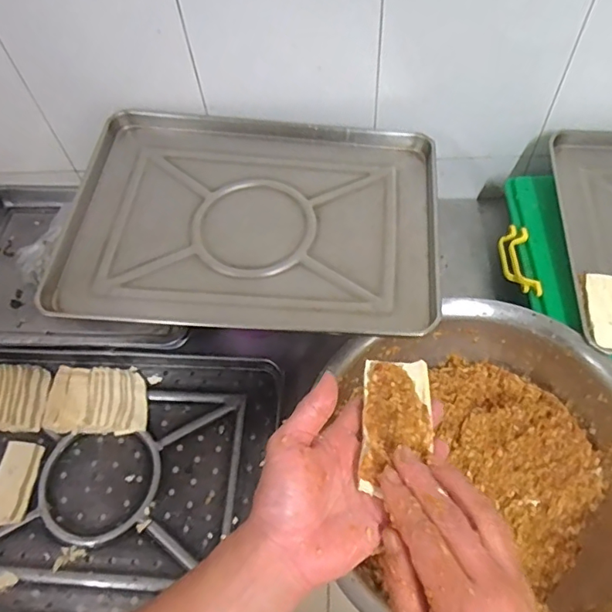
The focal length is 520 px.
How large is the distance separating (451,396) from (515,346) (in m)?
0.131

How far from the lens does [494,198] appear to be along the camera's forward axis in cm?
107.6

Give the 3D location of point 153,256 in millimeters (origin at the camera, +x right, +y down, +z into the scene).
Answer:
(-239, -78, 806)

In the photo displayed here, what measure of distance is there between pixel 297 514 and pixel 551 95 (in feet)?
2.735

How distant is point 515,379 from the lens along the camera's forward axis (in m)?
0.817

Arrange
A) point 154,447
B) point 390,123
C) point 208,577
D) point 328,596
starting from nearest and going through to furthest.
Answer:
1. point 208,577
2. point 154,447
3. point 390,123
4. point 328,596

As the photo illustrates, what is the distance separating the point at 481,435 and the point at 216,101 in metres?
0.703

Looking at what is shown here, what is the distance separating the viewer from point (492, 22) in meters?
0.808

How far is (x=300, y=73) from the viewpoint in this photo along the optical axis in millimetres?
866

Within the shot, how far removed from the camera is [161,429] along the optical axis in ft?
2.852

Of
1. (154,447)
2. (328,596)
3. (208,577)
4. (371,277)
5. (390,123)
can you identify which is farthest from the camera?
(328,596)

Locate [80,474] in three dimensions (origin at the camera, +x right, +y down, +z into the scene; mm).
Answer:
(-365, 273, 835)

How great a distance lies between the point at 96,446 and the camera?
2.817 feet

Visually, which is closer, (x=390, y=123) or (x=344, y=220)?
(x=344, y=220)

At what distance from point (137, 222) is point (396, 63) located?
0.504 metres

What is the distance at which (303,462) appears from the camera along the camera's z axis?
379 mm

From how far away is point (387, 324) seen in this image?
71.6 cm

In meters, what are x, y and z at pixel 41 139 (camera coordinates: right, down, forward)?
(-0.618, -0.389, 1.193)

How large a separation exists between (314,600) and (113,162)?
3.749 ft

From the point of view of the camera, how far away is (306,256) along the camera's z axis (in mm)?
801

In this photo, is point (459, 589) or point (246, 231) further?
point (246, 231)

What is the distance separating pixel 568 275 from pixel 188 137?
0.687 m

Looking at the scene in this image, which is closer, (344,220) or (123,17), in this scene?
(344,220)
